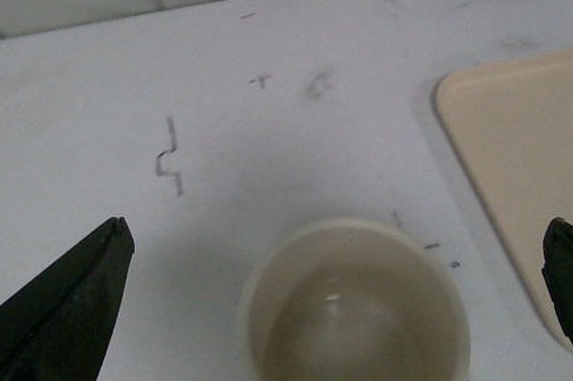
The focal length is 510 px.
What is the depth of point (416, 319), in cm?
26.1
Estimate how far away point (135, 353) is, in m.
0.286
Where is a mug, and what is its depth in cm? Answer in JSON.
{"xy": [356, 318], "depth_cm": 29.1}
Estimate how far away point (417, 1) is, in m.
0.466
